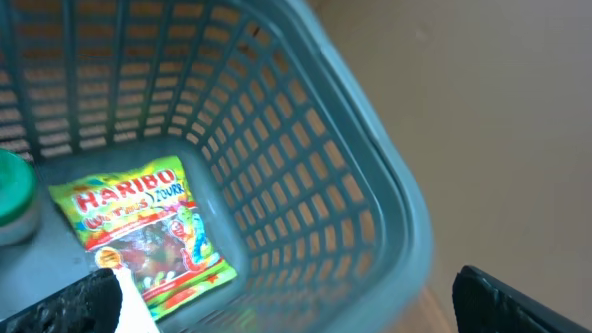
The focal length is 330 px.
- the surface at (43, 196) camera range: 13.1in
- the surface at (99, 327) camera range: 3.2in
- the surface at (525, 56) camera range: 16.9in
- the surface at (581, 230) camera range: 17.1in
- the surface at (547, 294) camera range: 19.2in
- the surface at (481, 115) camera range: 19.2in
